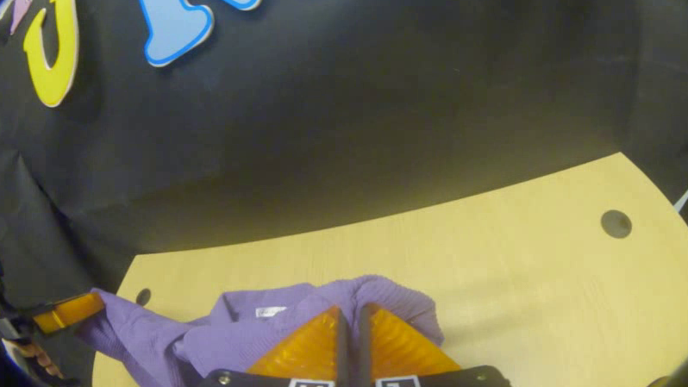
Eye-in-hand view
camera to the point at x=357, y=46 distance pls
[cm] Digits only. 24.8
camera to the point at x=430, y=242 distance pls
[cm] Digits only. 36.9
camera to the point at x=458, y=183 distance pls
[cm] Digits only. 38.3
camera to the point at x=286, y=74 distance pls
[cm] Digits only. 27.4
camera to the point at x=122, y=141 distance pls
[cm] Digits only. 35.1
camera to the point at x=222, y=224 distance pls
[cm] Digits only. 47.0
